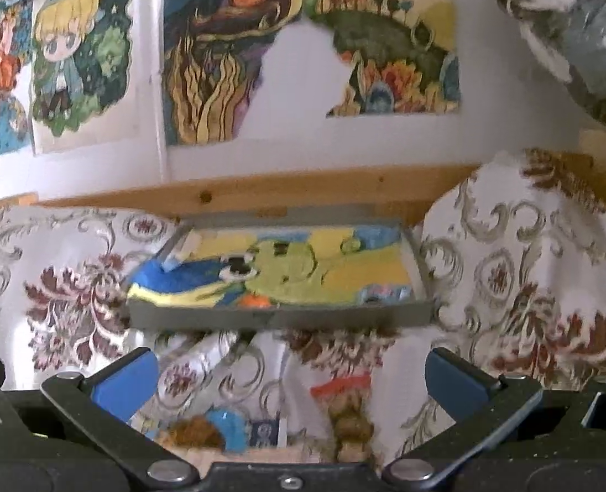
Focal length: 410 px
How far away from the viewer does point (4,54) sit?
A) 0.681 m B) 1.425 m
A)
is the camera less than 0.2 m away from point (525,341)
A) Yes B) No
B)
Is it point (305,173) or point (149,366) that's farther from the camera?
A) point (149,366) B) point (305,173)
B)
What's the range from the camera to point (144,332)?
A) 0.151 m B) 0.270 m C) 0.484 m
C)
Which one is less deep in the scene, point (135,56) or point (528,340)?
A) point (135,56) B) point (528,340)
B)
